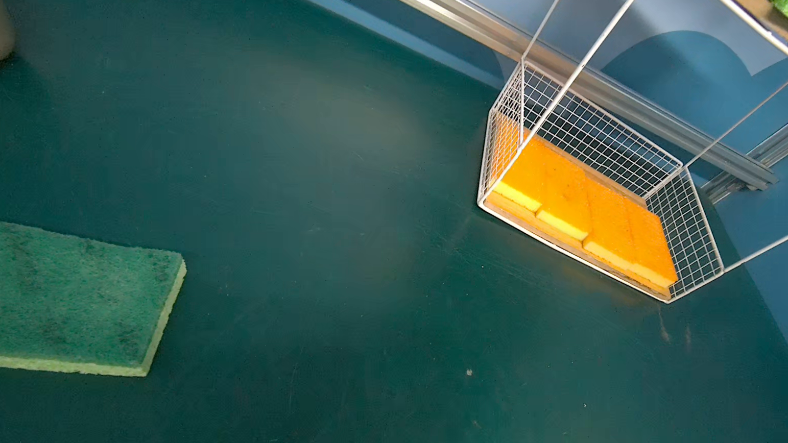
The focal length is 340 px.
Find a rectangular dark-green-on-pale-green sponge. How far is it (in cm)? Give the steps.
Pixel: (63, 302)
Edge pixels: (58, 371), (71, 236)
Apparent size = √((71 − 58)² + (371 − 236)²) = 136 px
Real size ≈ 7.4 cm
Depth = focal length × real size ÷ apparent size = 340 × 7.4 ÷ 136 = 18.5 cm
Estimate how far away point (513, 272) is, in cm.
35.5
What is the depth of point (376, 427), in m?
0.23
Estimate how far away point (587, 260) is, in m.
0.41
